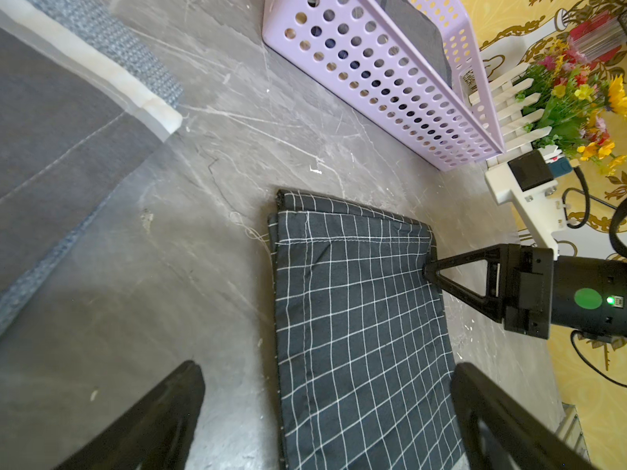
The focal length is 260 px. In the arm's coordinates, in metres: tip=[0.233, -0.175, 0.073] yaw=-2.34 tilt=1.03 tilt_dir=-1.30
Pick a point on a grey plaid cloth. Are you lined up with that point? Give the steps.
Grey plaid cloth: pixel (364, 348)
Spot straight below the gripper: (240, 362)
Offset right in the picture ~ 0.097 m
Offset up in the picture ~ 0.005 m
Picture right, in the arm's axes = (cos(yaw), sin(yaw)) = (cos(-2.34), sin(-2.34)) = (-0.696, -0.718)
Picture up, in the arm's axes = (-sin(yaw), cos(yaw)) = (0.718, -0.696)
Move = offset right * picture right + offset up * picture up = 0.097 * (-0.696, -0.718) + 0.005 * (0.718, -0.696) = (-0.064, -0.073) m
New position = tip + move = (0.233, -0.175) + (-0.064, -0.073) = (0.169, -0.248) m
Length of the move = sqrt((-0.064)**2 + (-0.073)**2) = 0.097 m
Lined up (within 0.02 m)? 0.097 >= 0.02, so no
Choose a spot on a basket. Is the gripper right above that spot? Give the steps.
Basket: pixel (337, 38)
Spot straight below the gripper: (240, 362)
Offset right in the picture ~ 0.034 m
Offset up in the picture ~ 0.221 m
Picture right, in the arm's axes = (cos(yaw), sin(yaw)) = (cos(-2.34), sin(-2.34)) = (-0.696, -0.718)
Picture up, in the arm's axes = (-sin(yaw), cos(yaw)) = (0.718, -0.696)
Move = offset right * picture right + offset up * picture up = 0.034 * (-0.696, -0.718) + 0.221 * (0.718, -0.696) = (0.135, -0.178) m
New position = tip + move = (0.233, -0.175) + (0.135, -0.178) = (0.368, -0.353) m
Length of the move = sqrt(0.135**2 + (-0.178)**2) = 0.223 m
Lined up (within 0.02 m)? 0.223 >= 0.02, so no
